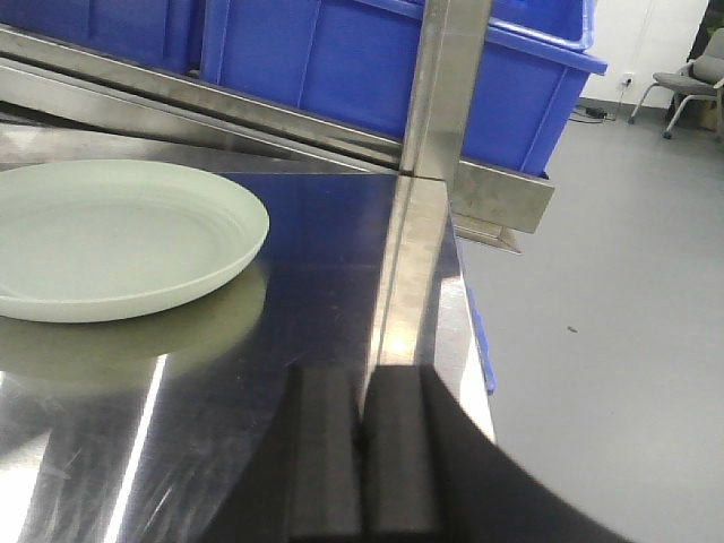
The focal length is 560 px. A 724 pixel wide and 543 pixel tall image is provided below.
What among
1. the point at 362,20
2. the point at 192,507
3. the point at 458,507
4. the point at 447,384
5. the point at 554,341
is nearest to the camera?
the point at 458,507

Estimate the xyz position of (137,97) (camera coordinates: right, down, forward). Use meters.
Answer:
(-0.247, -0.172, 0.623)

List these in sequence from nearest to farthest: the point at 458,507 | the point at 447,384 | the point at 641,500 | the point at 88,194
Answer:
the point at 458,507 → the point at 447,384 → the point at 88,194 → the point at 641,500

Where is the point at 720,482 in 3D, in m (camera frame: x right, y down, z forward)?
(0.826, 0.529, 1.290)

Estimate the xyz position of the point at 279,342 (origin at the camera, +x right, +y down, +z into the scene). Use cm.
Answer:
(-4.9, 5.4, 33.7)

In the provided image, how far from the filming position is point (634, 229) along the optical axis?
2568mm

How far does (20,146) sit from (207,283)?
35.5 centimetres

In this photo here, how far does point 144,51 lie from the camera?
27.86 inches

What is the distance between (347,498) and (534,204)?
648mm

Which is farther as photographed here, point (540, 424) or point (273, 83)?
point (540, 424)

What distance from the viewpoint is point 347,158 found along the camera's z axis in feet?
2.098

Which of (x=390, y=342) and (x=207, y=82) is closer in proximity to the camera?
(x=390, y=342)

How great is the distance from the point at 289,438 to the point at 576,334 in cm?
178.5

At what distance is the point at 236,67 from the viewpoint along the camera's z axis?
2.066 ft

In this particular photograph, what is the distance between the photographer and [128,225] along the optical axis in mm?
429

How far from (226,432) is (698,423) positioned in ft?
5.107

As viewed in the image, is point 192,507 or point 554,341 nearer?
point 192,507

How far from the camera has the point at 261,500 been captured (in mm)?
74

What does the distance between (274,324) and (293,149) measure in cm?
32.4

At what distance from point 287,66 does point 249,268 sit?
309mm

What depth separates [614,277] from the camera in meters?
2.096

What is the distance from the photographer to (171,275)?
14.92 inches

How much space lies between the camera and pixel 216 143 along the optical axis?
62.7 centimetres
